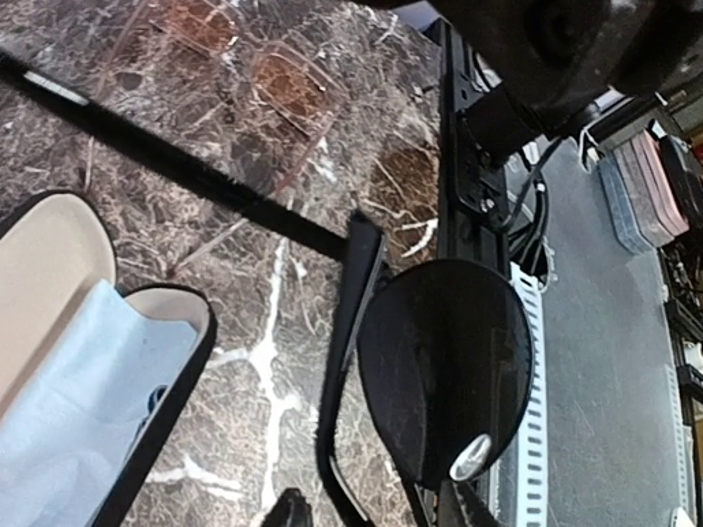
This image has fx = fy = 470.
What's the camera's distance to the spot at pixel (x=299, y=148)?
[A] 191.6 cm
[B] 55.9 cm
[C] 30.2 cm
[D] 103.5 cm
C
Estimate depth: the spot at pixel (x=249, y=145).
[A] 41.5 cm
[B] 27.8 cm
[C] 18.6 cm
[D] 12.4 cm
B
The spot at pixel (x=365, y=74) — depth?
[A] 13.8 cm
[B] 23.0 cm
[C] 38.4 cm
C
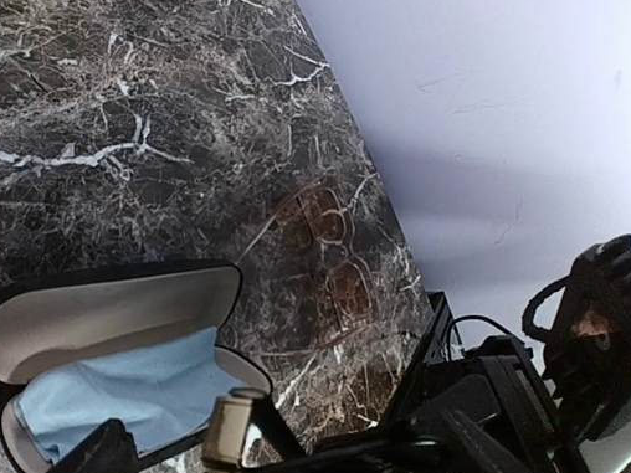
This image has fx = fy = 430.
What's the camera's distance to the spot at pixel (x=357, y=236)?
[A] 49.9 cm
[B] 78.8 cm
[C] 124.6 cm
A
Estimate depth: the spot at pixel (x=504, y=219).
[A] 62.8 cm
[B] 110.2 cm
A
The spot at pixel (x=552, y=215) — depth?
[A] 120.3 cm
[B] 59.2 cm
B
